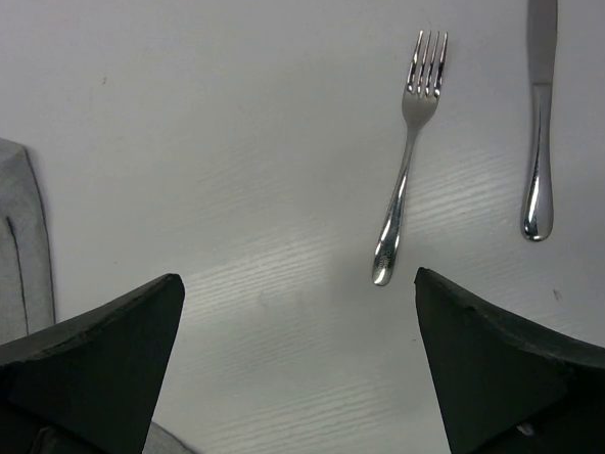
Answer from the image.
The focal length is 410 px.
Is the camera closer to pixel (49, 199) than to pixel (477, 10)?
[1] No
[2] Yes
1
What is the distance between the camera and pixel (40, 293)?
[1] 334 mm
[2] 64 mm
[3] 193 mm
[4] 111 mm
1
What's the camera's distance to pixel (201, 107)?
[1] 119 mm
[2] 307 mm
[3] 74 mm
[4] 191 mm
2
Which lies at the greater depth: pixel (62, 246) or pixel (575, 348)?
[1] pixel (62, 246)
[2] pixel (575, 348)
1
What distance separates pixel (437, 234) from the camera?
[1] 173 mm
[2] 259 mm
2
